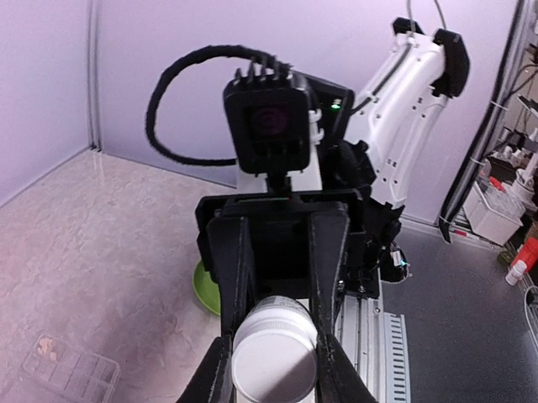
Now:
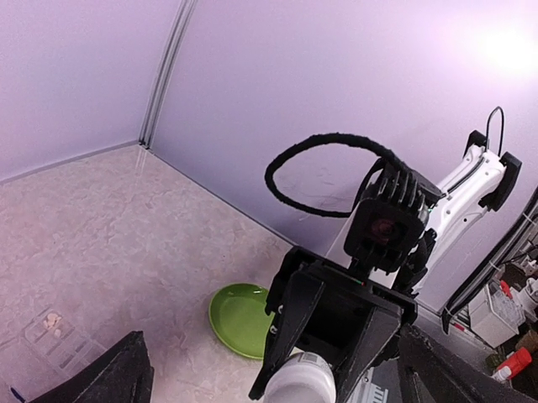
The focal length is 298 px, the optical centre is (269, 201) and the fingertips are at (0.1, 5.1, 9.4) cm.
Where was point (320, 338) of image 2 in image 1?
[282, 278]
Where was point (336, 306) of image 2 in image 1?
[272, 235]
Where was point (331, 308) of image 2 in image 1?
[268, 240]
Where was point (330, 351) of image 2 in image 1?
[298, 285]
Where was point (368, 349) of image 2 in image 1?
[326, 260]
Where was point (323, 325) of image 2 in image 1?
[276, 262]
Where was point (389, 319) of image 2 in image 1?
[333, 218]
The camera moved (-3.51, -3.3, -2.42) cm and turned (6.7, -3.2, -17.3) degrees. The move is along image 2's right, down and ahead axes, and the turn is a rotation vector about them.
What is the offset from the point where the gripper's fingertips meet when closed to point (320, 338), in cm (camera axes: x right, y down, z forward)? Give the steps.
In image 1: (282, 278)
Lens distortion: too large to triangulate
Depth by eye ≈ 18.9 cm
Right of the camera ≈ 3.5 cm
Down from the camera ≈ 9.5 cm
Offset = (right, down, depth) - fingertips = (3.5, 9.5, 18.9) - (0.1, 5.1, 9.4) = (3.4, 4.4, 9.5) cm
Between the fingers? no
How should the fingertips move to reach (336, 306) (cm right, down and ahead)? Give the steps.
In image 1: (272, 235)
Lens distortion: too large to triangulate
Depth by eye ≈ 17.7 cm
Right of the camera ≈ 4.2 cm
Down from the camera ≈ 6.6 cm
Offset = (right, down, depth) - fingertips = (4.2, 6.6, 17.7) - (0.1, 5.1, 9.4) = (4.1, 1.5, 8.3) cm
Between the fingers? no
